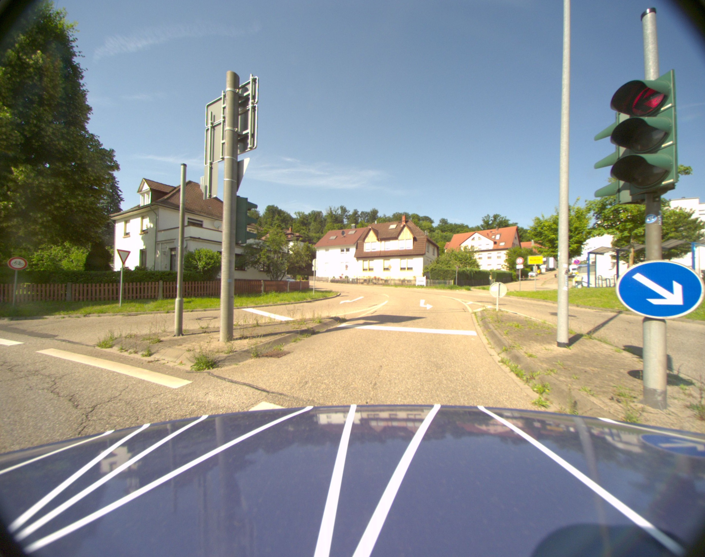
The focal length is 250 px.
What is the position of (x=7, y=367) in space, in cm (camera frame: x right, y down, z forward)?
(-698, 173, 499)

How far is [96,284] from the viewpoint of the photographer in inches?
511

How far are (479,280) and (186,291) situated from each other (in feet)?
130

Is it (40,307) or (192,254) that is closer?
(40,307)

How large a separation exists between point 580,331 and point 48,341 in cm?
1576

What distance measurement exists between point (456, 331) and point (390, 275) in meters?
32.2

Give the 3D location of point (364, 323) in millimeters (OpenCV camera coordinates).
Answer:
(388, 1601, 9450)

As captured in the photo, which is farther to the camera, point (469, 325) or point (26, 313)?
point (26, 313)

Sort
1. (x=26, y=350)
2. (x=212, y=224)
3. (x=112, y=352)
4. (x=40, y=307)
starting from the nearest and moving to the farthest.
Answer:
(x=112, y=352), (x=26, y=350), (x=40, y=307), (x=212, y=224)

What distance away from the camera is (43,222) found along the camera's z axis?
446 inches

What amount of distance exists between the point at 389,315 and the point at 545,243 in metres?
16.7

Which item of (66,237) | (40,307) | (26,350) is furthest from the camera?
(66,237)

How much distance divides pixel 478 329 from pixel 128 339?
10569mm

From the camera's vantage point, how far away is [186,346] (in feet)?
19.1

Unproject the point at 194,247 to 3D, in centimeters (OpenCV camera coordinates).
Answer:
(-1196, -257, 1861)

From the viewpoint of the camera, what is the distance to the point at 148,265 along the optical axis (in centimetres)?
2147

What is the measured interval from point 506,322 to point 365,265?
115ft

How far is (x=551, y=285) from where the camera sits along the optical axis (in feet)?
134

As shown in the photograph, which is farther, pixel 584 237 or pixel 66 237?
pixel 584 237

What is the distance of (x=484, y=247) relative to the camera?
6542 cm

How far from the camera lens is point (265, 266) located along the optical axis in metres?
21.4

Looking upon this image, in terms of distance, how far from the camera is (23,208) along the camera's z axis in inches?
429

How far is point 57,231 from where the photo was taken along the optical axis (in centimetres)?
1271
